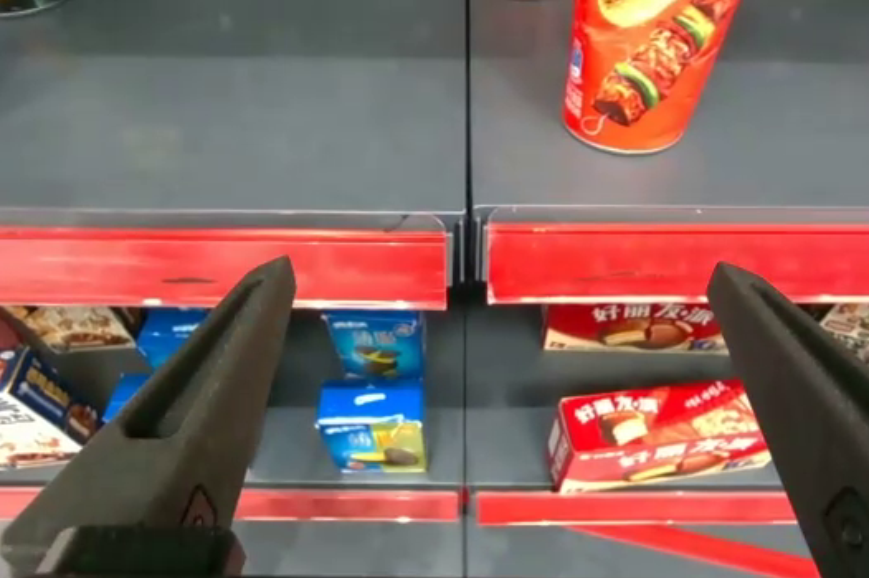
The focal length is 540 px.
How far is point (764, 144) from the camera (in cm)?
27.8
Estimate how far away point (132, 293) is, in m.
0.266
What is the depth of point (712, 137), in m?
0.281
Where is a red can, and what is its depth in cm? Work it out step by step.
Position in the image: (643, 65)
Endpoints: (567, 75), (707, 75)
Apparent size = 707 - 567 = 140 px
True size ≈ 6.4 cm
Depth = focal length * true size / apparent size = 540 * 6.4 / 140 = 24.7 cm
